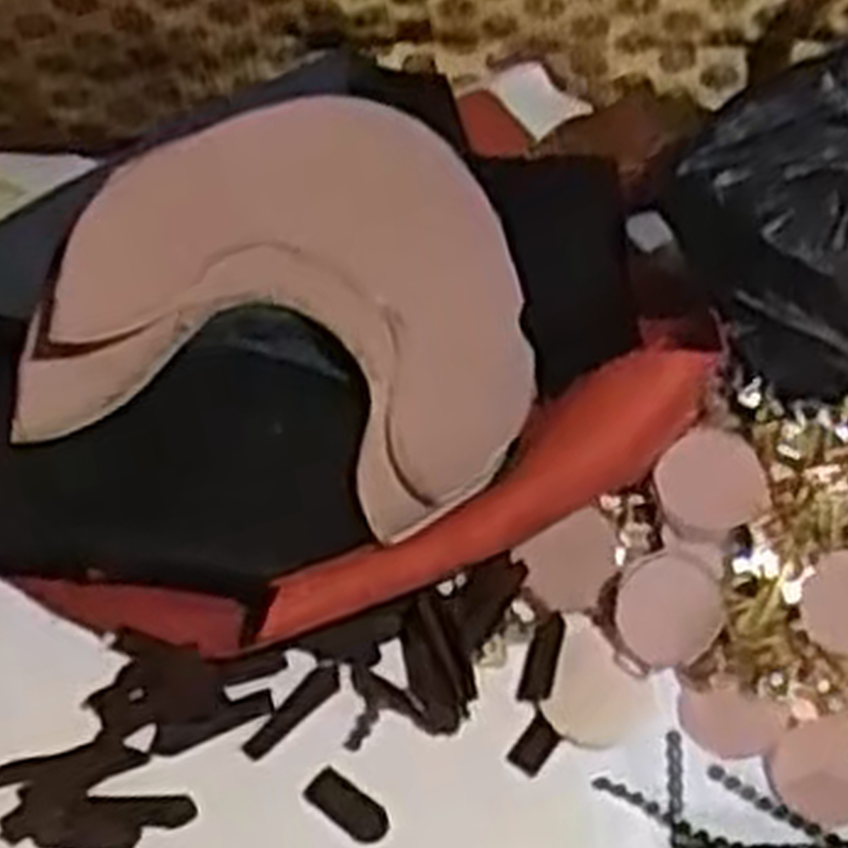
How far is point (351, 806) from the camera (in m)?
0.48
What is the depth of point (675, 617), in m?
0.50
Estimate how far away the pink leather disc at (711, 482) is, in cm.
51.1
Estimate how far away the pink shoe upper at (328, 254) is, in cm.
53.8
